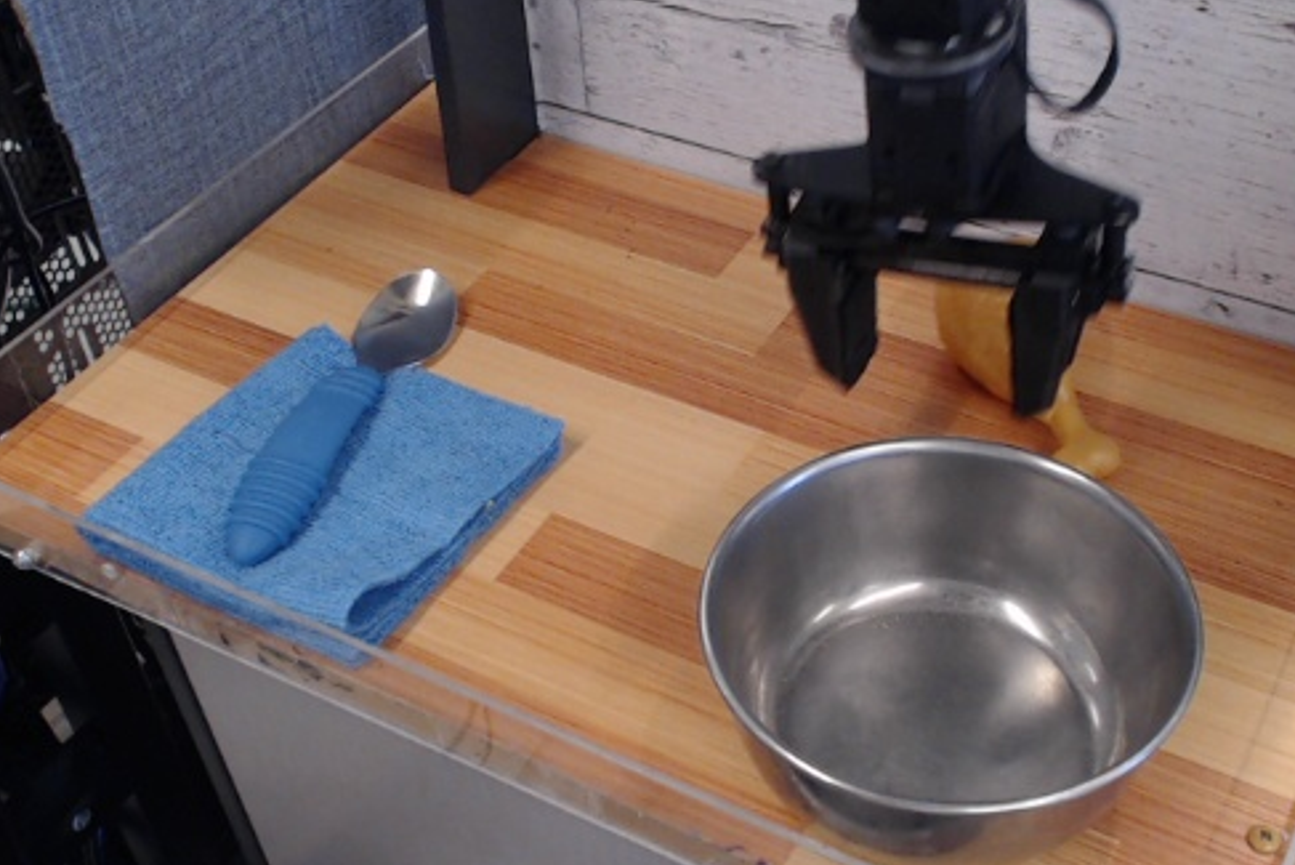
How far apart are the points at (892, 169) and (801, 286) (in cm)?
4.9
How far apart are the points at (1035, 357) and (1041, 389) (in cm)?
1.2
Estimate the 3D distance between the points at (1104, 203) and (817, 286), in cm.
8.1
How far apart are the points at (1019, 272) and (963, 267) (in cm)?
1.5
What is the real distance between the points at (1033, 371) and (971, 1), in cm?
10.5
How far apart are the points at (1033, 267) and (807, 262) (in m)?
0.06
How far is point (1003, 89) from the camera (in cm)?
40.8
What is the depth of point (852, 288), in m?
0.46
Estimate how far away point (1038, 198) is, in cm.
41.0
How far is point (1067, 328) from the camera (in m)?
0.42
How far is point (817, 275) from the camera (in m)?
0.44
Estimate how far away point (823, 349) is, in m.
0.46
